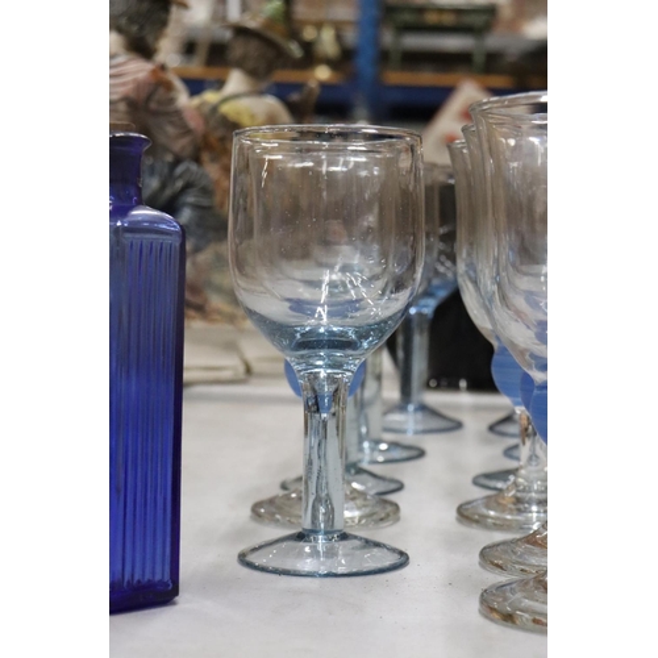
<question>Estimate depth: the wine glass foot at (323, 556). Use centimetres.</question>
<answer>About 68.4 centimetres.</answer>
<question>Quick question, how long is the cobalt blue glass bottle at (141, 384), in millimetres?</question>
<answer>Somewhere around 170 millimetres.</answer>
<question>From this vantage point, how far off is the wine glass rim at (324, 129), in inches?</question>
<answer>26.6 inches.</answer>
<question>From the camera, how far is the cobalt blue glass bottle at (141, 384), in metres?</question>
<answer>The camera is 0.630 metres from the cobalt blue glass bottle at (141, 384).</answer>
